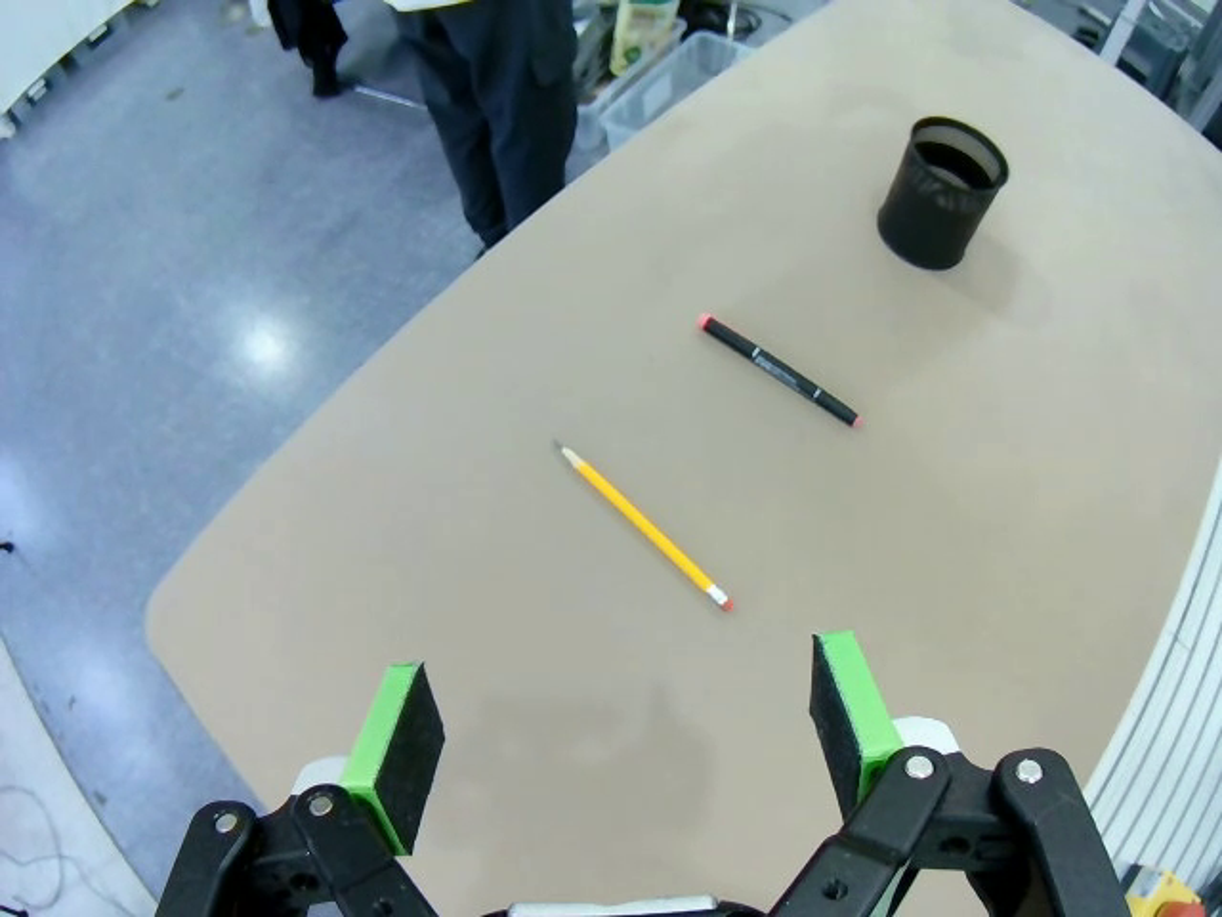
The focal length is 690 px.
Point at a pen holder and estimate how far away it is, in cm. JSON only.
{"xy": [969, 167], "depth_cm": 47.5}
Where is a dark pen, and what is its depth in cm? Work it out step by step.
Location: (711, 325)
Opposite edges: (700, 317), (862, 425)
Size in the image = √((862 − 700)² + (425 − 317)²) = 195 px
Physical size ≈ 14.0 cm
Distance from the camera = focal length × physical size / size in the image = 690 × 14.0 / 195 = 49.5 cm
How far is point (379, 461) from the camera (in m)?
0.472
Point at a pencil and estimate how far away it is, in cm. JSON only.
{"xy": [575, 459], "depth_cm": 46.2}
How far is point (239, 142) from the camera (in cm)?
191.8
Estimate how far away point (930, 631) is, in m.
0.416
